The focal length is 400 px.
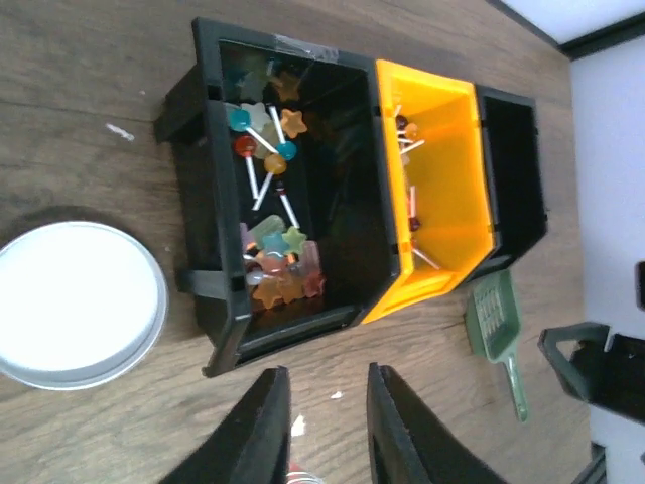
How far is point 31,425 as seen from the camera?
0.642 ft

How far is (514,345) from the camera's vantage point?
1.538ft

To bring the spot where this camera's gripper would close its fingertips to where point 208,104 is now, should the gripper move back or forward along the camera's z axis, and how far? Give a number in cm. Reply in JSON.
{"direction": "forward", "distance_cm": 8.5}

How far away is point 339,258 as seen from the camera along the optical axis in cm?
29.2

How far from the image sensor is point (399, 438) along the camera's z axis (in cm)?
6.4

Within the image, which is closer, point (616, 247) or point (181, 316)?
point (181, 316)

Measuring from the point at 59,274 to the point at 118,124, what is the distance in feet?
0.30

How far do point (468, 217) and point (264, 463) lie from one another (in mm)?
308

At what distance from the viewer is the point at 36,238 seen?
20.0 cm

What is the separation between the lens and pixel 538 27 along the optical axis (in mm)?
649

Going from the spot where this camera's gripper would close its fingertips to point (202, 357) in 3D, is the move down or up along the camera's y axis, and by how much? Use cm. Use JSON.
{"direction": "down", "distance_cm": 3.7}

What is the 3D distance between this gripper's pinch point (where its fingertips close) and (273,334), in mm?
144

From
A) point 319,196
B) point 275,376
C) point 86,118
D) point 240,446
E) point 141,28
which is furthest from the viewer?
point 319,196

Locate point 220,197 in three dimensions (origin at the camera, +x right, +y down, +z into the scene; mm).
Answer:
(-49, -22, 182)

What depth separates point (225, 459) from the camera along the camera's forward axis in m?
0.06

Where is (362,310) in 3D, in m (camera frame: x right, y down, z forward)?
(0.025, 0.045, 0.277)

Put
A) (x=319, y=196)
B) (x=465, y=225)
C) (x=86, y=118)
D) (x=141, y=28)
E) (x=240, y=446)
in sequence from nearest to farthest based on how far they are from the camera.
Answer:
1. (x=240, y=446)
2. (x=86, y=118)
3. (x=141, y=28)
4. (x=319, y=196)
5. (x=465, y=225)

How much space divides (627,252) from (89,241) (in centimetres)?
79.0

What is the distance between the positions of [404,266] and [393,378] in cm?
18.0

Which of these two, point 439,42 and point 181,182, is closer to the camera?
point 181,182

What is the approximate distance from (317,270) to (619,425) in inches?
28.17

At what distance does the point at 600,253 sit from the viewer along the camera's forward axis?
69.9cm

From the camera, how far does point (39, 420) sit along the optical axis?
197mm

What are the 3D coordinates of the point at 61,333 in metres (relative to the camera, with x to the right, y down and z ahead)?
(-0.138, 0.046, 0.204)

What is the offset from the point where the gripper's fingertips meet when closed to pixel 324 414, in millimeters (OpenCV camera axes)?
(-3, 100, 217)

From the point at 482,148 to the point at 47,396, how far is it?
34.2cm

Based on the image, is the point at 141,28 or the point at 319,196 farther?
the point at 319,196
